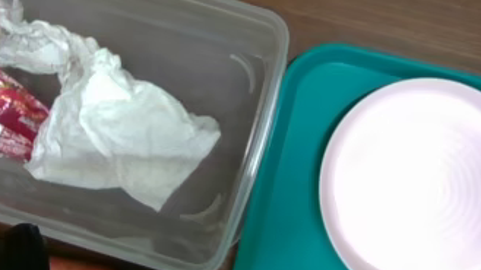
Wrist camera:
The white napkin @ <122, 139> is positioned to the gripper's left.
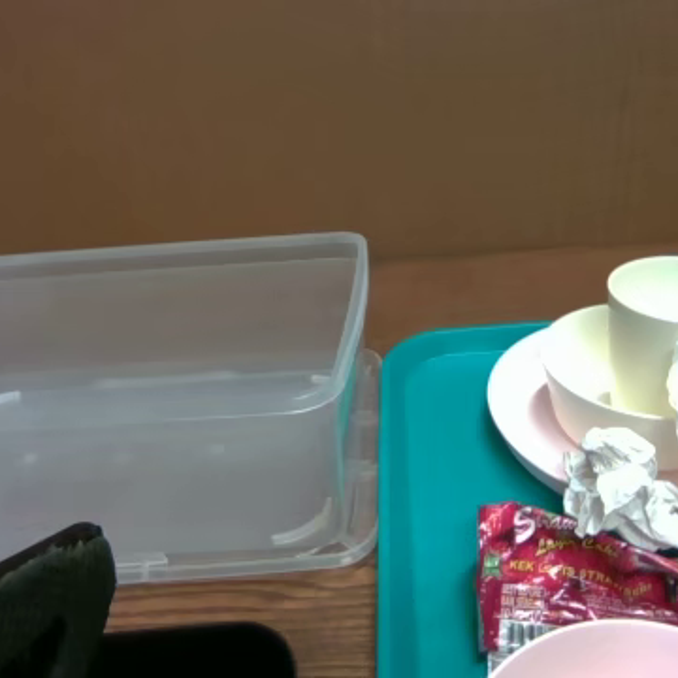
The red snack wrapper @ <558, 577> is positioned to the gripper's right.
